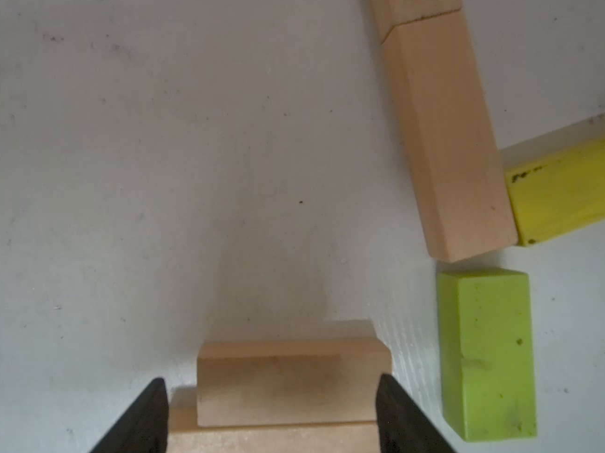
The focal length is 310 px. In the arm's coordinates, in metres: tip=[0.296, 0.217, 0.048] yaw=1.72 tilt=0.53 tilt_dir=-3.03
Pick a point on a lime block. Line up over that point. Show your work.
Lime block: pixel (486, 356)
Going straight down, the gripper lands at: (264, 362)
Error right in the image ~ 0.087 m
Error up in the image ~ 0.003 m
Image right, in the arm's axes = (cos(yaw), sin(yaw)) = (cos(1.72), sin(1.72)) = (-0.149, 0.989)
Image up, in the arm's axes = (-sin(yaw), cos(yaw)) = (-0.989, -0.149)
Move = error right * image right + error up * image up = 0.087 * (-0.149, 0.989) + 0.003 * (-0.989, -0.149) = (-0.016, 0.086) m
Target = tip + move = (0.296, 0.217) + (-0.016, 0.086) = (0.280, 0.303) m
Length of the move = sqrt((-0.016)**2 + 0.086**2) = 0.087 m
Already lined up (within 0.02 m)? 0.087 >= 0.02, so no
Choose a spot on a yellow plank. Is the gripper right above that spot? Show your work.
Yellow plank: pixel (603, 177)
Going straight down, the gripper lands at: (264, 362)
Error right in the image ~ 0.134 m
Error up in the image ~ 0.069 m
Image right, in the arm's axes = (cos(yaw), sin(yaw)) = (cos(1.72), sin(1.72)) = (-0.149, 0.989)
Image up, in the arm's axes = (-sin(yaw), cos(yaw)) = (-0.989, -0.149)
Move = error right * image right + error up * image up = 0.134 * (-0.149, 0.989) + 0.069 * (-0.989, -0.149) = (-0.088, 0.122) m
Target = tip + move = (0.296, 0.217) + (-0.088, 0.122) = (0.208, 0.339) m
Length of the move = sqrt((-0.088)**2 + 0.122**2) = 0.150 m
Lined up (within 0.02 m)? 0.150 >= 0.02, so no
